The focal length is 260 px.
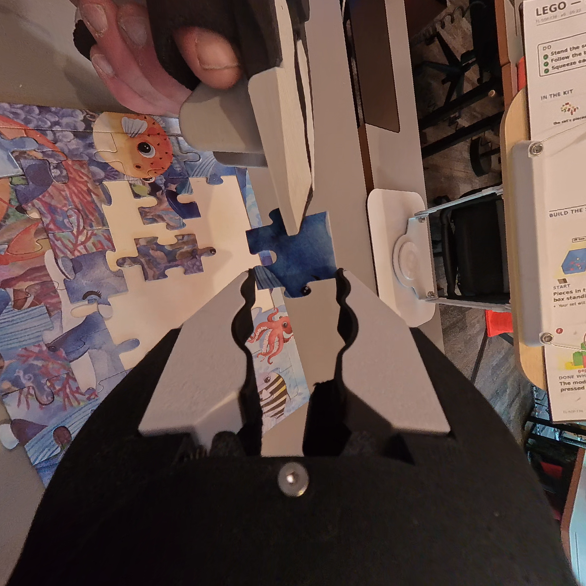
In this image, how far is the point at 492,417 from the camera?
63mm

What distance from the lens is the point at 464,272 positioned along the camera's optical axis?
1.242 metres

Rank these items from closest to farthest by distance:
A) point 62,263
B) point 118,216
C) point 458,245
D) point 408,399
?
1. point 408,399
2. point 62,263
3. point 118,216
4. point 458,245

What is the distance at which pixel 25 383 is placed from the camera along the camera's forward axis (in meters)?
0.167

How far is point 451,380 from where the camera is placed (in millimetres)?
73

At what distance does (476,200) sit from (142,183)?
135.7cm

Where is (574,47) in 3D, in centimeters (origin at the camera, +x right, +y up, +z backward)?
(27.2, 23.6, -25.5)

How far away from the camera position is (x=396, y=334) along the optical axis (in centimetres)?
8.9

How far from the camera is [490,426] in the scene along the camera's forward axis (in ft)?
0.201

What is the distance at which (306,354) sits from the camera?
0.305 meters

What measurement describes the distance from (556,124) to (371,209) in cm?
19.7

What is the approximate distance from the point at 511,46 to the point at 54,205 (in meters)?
1.798

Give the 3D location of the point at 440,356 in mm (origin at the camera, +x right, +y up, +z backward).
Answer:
(46, -20, -81)

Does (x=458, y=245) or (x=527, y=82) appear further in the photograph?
(x=458, y=245)

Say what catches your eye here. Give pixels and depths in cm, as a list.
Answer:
- stand (573, 204): 26.9 cm
- jigsaw puzzle (84, 255): 18.7 cm
- red octopus (272, 335): 27.8 cm

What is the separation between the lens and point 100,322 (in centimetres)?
19.2

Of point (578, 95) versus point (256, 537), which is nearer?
point (256, 537)

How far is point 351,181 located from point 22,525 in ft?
1.427
